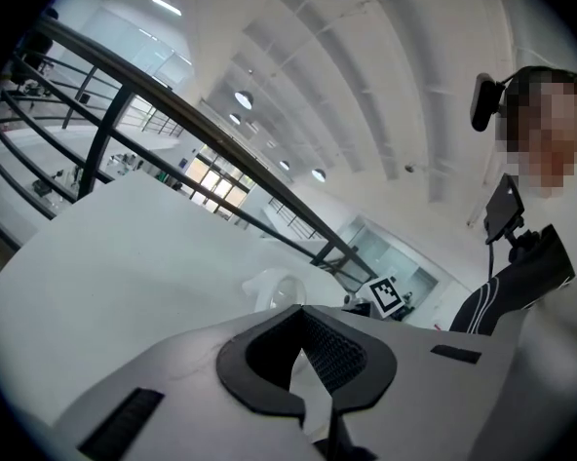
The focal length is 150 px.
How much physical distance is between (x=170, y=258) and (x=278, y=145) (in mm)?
7140

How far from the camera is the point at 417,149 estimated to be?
2447 millimetres

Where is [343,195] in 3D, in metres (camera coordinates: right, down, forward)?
(2.001, -1.298, 5.106)

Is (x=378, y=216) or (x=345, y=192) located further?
(x=345, y=192)

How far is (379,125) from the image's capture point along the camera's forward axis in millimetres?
2829

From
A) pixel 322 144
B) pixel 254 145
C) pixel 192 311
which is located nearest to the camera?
pixel 192 311

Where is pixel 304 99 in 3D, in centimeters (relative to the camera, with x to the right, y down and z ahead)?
(41.1, -380.6, 347.0)

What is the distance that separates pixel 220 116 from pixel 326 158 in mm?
4834

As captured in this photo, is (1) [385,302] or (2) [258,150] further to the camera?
(2) [258,150]

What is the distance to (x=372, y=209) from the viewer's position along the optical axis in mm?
4232

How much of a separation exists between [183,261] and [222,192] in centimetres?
743.6

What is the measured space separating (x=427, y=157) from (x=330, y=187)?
11.918ft

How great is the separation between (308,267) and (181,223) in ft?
2.376

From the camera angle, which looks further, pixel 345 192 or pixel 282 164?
pixel 282 164

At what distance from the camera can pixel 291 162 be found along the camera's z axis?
6779mm

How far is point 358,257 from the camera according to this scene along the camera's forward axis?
150.5 cm

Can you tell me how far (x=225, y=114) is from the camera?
16.677 ft

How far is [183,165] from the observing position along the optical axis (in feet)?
18.412

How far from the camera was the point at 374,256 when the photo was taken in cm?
520.4

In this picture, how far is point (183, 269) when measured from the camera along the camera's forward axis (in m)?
0.242

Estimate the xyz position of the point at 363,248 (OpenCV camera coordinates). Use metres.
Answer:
(3.076, 0.721, 5.633)

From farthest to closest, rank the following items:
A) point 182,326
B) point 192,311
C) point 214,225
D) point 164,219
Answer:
point 214,225 → point 164,219 → point 192,311 → point 182,326

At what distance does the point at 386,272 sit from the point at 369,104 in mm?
5326
